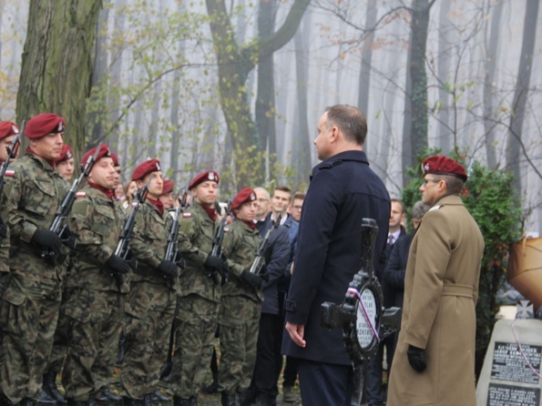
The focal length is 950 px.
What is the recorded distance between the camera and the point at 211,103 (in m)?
20.7

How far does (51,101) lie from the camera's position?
10.7 m

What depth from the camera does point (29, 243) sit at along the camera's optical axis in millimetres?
7262

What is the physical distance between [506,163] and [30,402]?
14.1 meters

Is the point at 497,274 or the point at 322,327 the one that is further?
the point at 497,274

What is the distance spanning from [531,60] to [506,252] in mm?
10032

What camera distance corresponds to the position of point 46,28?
35.6 ft

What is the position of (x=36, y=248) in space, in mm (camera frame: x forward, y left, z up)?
(7275, 1800, -347)

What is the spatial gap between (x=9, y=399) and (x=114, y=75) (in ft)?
46.9

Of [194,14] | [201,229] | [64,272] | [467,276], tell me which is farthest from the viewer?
[194,14]

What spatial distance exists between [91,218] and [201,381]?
2.00m

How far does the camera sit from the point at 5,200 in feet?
23.0

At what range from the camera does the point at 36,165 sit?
295 inches

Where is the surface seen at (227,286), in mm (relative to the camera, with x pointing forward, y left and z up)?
(9731, 449, -856)

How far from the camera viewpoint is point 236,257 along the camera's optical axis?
9826 millimetres

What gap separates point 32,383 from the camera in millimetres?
7192

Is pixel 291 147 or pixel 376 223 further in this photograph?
pixel 291 147

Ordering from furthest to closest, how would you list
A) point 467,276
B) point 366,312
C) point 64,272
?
point 64,272, point 467,276, point 366,312

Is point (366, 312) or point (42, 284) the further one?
point (42, 284)

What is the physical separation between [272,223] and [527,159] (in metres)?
8.56

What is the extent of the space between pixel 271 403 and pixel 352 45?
1238 cm

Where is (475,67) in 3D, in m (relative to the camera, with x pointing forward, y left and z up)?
(20.11, -4.34, 2.87)

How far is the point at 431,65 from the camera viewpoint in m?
20.4
